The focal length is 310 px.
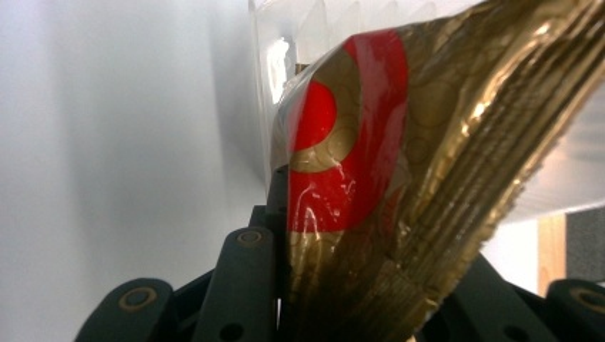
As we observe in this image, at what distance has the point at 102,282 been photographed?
0.22 m

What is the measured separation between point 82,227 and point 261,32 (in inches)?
7.48

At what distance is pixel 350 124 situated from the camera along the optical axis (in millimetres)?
73

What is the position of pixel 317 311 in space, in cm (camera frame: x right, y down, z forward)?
(0.4, 3.4, 7.5)

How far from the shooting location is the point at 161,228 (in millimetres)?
228

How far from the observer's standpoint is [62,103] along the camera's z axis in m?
0.21

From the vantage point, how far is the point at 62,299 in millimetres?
218

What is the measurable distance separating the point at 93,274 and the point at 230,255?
0.21 meters

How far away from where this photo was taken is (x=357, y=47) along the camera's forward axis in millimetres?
74

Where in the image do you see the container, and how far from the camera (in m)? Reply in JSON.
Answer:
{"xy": [276, 64], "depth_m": 0.234}

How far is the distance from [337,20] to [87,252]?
25.3 centimetres

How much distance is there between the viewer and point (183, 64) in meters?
0.22

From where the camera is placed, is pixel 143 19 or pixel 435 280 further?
pixel 143 19

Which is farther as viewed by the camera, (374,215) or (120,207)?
(120,207)

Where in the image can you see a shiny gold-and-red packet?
(400,177)

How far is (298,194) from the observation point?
7.5 centimetres

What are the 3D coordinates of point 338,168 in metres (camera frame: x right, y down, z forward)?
(0.009, 0.000, 0.074)

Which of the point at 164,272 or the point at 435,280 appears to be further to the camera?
the point at 164,272

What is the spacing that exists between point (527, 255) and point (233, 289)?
36.0cm
